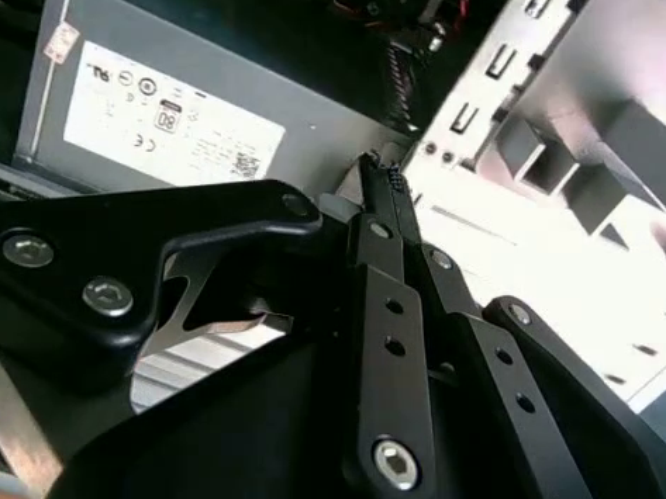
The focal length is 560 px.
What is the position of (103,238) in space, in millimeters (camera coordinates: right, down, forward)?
(-35, -2, 84)

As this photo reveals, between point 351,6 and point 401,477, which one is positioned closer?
point 401,477

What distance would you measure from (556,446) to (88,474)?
6.0 centimetres

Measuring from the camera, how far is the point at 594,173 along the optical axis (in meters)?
0.382

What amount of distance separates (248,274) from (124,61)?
13.1cm

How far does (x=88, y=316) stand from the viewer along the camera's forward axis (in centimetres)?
7.1

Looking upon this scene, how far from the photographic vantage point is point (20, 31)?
0.337m

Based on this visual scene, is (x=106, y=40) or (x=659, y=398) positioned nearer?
(x=106, y=40)

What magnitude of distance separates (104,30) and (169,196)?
127 millimetres

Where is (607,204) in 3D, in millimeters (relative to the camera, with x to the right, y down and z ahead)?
(179, -30, 361)

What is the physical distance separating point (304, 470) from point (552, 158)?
0.333m

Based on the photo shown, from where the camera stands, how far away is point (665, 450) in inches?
3.63

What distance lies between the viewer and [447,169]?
0.663 ft

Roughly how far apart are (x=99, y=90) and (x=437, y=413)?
0.180 m

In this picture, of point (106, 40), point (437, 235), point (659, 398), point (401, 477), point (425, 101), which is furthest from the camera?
point (659, 398)

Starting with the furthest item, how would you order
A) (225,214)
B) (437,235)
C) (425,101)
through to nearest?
(437,235)
(425,101)
(225,214)

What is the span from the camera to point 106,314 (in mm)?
72

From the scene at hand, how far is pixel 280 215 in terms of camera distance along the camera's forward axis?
4.28 inches

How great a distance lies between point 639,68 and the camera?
0.341m

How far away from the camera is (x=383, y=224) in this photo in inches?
4.94

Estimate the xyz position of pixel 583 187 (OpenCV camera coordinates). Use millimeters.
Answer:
(176, -44, 388)

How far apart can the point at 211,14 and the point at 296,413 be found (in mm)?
192

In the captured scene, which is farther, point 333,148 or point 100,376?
point 333,148
